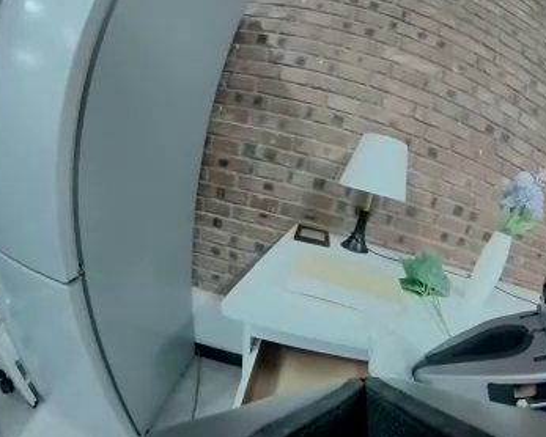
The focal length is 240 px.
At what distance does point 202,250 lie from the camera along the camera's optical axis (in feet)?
3.463

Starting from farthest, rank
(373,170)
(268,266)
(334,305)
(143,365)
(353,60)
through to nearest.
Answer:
(353,60) > (143,365) > (373,170) > (268,266) > (334,305)

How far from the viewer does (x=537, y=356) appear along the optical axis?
0.066 meters

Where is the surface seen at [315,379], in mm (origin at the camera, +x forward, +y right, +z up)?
(469, 77, -370)

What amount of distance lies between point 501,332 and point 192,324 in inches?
46.65

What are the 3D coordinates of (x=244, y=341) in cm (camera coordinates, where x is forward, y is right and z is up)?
(42.8, -6.5, -22.9)

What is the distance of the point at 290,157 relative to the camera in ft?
2.933

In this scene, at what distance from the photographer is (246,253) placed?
39.68 inches

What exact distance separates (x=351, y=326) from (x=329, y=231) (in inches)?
22.81

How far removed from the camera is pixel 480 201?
2.362ft

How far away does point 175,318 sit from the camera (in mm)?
916

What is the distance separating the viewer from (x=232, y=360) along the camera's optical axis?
3.516 ft

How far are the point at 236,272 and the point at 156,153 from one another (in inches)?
22.47

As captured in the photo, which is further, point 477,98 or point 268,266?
point 477,98

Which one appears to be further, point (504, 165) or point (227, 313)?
point (504, 165)

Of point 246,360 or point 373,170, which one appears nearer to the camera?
point 246,360

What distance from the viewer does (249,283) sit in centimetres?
43.4

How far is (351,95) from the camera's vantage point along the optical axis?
79.9 cm

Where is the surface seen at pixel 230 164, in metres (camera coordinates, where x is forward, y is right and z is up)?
(0.957, -0.163, 0.206)

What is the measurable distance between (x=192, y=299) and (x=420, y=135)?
116.5 cm

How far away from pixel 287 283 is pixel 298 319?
83 mm

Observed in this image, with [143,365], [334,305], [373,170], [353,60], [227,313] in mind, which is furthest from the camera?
[353,60]

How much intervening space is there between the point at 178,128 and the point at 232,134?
247 millimetres
